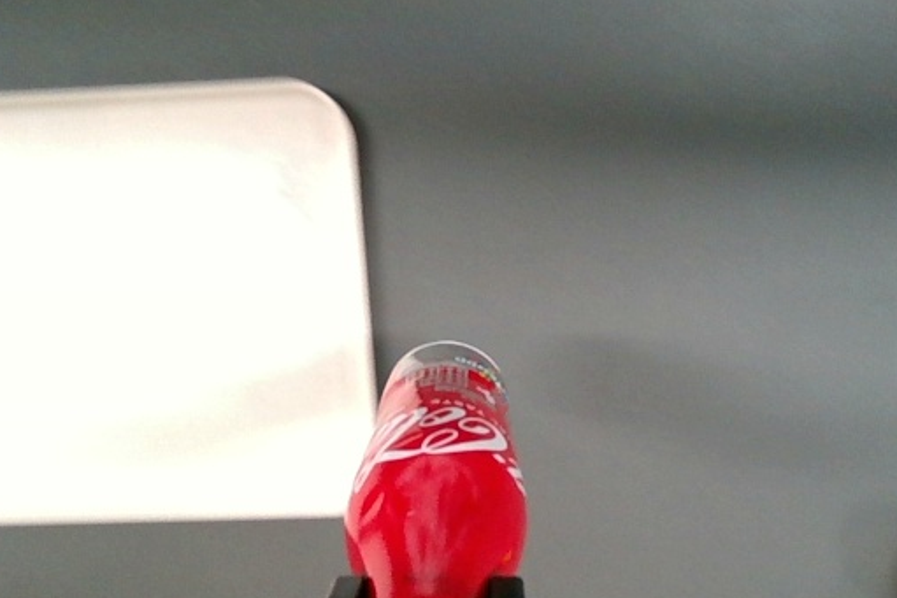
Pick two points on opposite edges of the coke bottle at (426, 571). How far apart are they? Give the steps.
Actual span ≈ 3.8 cm
Edges: (353, 571), (516, 571)
Span in pixels = 516 − 353 = 163 px
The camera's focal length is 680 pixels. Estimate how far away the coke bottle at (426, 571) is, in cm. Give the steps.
Depth = focal length × actual span ÷ span in pixels = 680 × 3.8 ÷ 163 = 15.9 cm
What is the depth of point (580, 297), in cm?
41.1
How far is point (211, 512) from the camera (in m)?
0.454
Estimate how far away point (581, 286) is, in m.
0.409
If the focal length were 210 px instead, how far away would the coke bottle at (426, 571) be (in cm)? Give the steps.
Depth = focal length × actual span ÷ span in pixels = 210 × 3.8 ÷ 163 = 4.9 cm
